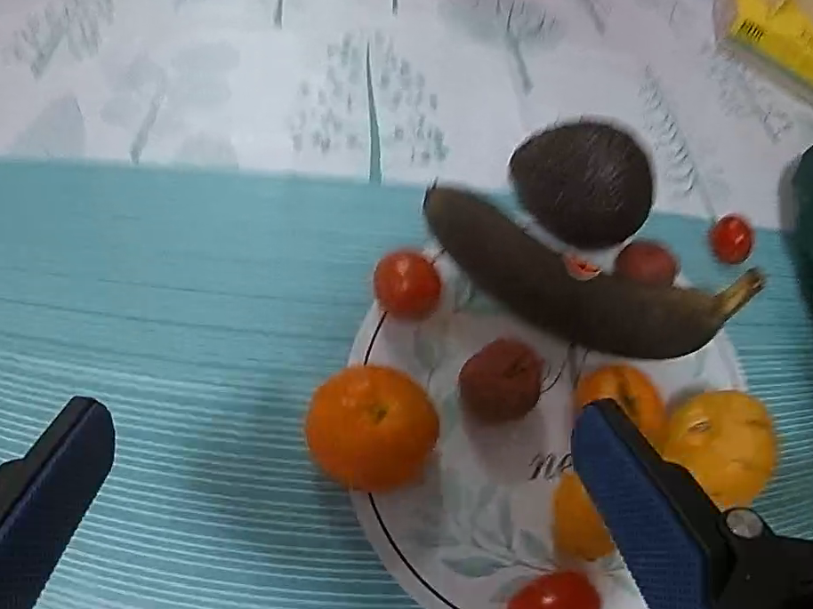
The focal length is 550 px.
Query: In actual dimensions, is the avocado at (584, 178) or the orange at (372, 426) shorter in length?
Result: the orange
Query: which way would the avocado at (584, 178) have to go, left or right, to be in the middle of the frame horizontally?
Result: left
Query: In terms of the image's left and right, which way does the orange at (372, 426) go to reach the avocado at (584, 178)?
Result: right
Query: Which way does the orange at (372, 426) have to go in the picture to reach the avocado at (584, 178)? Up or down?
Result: up
